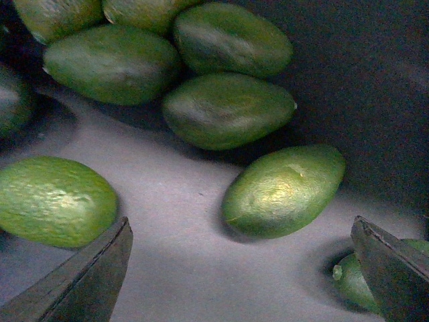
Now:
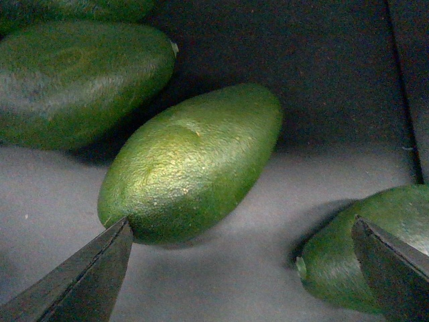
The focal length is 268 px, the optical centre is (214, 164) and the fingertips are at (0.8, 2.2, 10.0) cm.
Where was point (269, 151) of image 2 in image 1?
[335, 191]
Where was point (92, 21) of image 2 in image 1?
[254, 78]
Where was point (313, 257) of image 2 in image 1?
[350, 265]
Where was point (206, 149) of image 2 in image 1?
[306, 186]
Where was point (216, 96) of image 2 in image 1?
[310, 150]
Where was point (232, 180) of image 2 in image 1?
[317, 206]
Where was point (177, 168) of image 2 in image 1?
[290, 194]
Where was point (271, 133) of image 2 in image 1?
[339, 181]
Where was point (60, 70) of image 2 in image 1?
[238, 107]
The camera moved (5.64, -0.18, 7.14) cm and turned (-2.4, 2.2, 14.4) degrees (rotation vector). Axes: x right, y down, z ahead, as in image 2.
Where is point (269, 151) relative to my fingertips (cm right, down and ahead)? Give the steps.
In image 1: (335, 191)
Lens distortion: small
With the camera's turn undone = (335, 191) rotated by (2.4, -2.2, -14.4) degrees = (324, 150)
Shift in x = 324 - 269 = 55 px
Pixels from centre = 324 - 214 = 110 px
Depth = (focal length · move right - pixels from centre · move ahead) / shift = (268 · 5.64 - 110 · 7.14) / 55 = (1511.52 - 785.4) / 55 = 726.12 / 55 = 13.2 cm
Right of the camera = (x - centre x) · depth / focal length = (269 - 214) · 13.2 / 268 = 2.7 cm
Down from the camera = (y - centre y) · depth / focal length = (151 - 164) · 13.2 / 268 = -0.6 cm
Offset = (right, down, depth) - fingertips = (2.7, -0.6, 13.2) - (0.8, 2.2, 10.0) = (1.9, -2.8, 3.2) cm
Between the fingers? no
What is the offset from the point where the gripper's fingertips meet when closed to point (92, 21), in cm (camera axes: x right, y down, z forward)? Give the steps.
In image 1: (254, 78)
Lens distortion: small
With the camera's turn undone = (254, 78) rotated by (2.4, -2.2, -14.4) degrees = (220, 60)
Shift in x = 220 - 92 = 128 px
Pixels from centre = 220 - 214 = 6 px
Depth = (focal length · move right - pixels from centre · move ahead) / shift = (268 · 5.64 - 6 · 7.14) / 128 = (1511.52 - 42.84) / 128 = 1468.68 / 128 = 11.5 cm
Right of the camera = (x - centre x) · depth / focal length = (92 - 214) · 11.5 / 268 = -5.2 cm
Down from the camera = (y - centre y) · depth / focal length = (21 - 164) · 11.5 / 268 = -6.1 cm
Offset = (right, down, depth) - fingertips = (-5.2, -6.1, 11.5) - (0.8, 2.2, 10.0) = (-6.0, -8.3, 1.5) cm
Between the fingers? no
